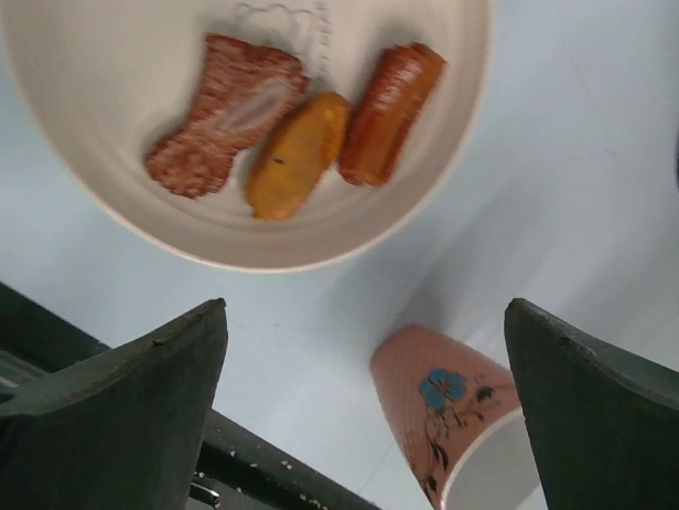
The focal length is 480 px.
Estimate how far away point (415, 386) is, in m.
0.262
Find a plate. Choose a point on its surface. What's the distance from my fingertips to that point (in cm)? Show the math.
Where the fingertips would meet: at (364, 306), depth ~ 14.9 cm
Plate: at (98, 38), depth ~ 17.7 cm
Ahead = object depth - fingertip depth = 17.7 - 14.9 = 2.8 cm
Right of the fingertips ~ -10.0 cm
Down from the fingertips ~ -9.7 cm
Distance = sqrt(ahead**2 + right**2 + down**2) = sqrt(2.8**2 + (-10.0)**2 + (-9.7)**2) = 14.2 cm
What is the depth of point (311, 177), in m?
0.223
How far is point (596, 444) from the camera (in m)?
0.088
